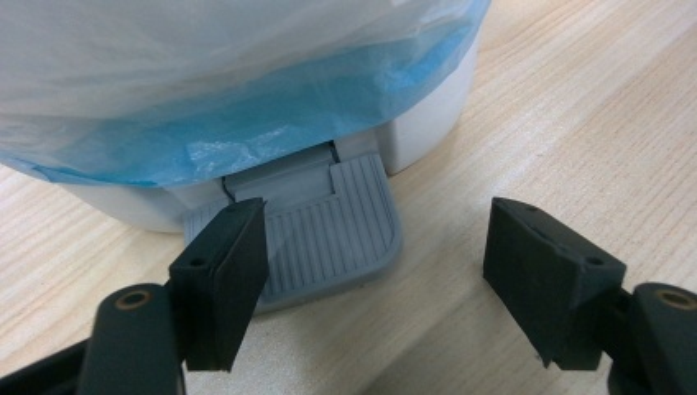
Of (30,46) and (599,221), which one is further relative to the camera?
(599,221)

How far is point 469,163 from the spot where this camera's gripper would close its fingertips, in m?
0.044

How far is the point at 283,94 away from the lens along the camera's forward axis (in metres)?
0.087

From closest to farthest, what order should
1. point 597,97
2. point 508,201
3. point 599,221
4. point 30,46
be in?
1. point 30,46
2. point 508,201
3. point 599,221
4. point 597,97

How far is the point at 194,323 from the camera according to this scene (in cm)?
6.6

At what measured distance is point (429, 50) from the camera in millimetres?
84

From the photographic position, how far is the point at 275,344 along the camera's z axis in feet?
0.353

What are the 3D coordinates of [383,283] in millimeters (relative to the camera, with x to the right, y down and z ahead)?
(11, 27, 112)

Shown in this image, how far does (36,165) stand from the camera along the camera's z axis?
8.6 cm

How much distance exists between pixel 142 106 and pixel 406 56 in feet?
0.196

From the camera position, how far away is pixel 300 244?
0.111 meters

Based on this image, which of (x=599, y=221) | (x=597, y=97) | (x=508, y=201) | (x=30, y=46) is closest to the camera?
(x=30, y=46)

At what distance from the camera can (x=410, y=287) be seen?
0.361ft

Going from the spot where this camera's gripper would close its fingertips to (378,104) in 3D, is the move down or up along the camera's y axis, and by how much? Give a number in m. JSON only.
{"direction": "up", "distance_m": 0.032}

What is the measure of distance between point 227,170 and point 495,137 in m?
0.098

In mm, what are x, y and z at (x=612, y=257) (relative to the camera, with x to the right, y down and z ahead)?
(47, 11, 63)

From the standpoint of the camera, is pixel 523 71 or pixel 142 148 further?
pixel 523 71

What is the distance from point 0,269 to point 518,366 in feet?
0.632

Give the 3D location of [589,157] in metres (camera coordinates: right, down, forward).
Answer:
(0.084, -0.014, 0.124)

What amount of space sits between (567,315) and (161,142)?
0.322 ft

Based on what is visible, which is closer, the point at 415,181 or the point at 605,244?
the point at 605,244

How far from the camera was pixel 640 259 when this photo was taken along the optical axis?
0.337ft

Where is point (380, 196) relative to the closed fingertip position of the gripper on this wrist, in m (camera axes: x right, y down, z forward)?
(0.000, -0.008, -0.002)

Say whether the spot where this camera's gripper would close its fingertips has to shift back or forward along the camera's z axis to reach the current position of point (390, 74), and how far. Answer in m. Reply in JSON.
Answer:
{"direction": "back", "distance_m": 0.028}

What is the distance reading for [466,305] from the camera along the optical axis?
4.10 inches
